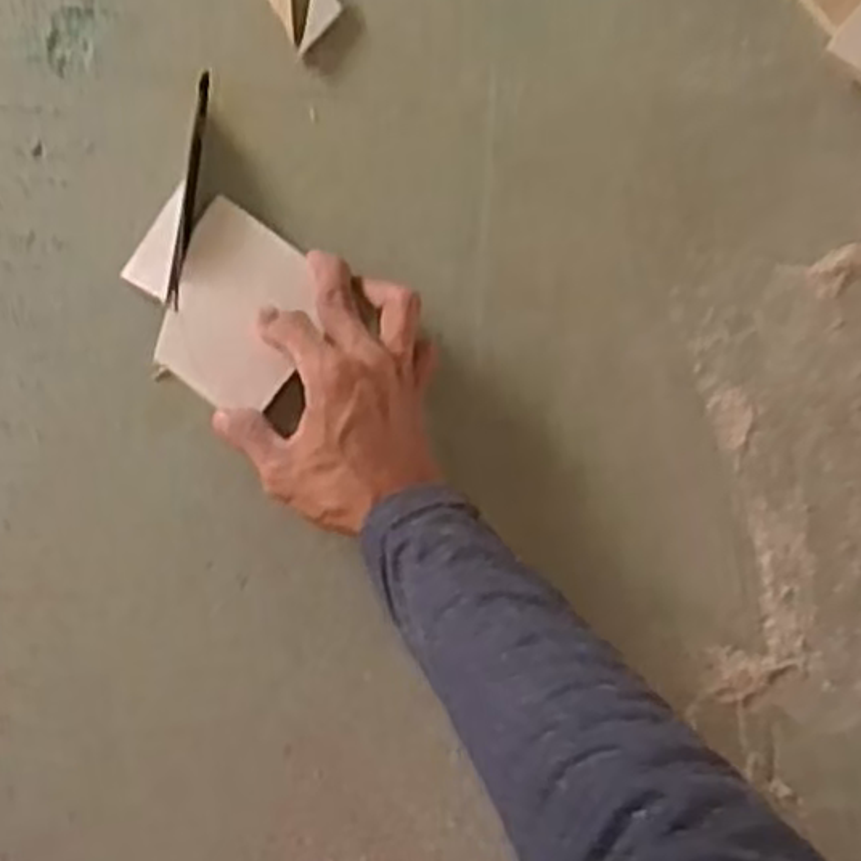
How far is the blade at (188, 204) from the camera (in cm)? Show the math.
Edges: (207, 71), (173, 307)
True span: about 14.0 cm
Span in pixels = sqrt((207 - 173)^2 + (307 - 71)^2) = 238 px
Focal length: about 1090 px
Depth = focal length * true span / span in pixels = 1090 * 14.0 / 238 = 64.1 cm
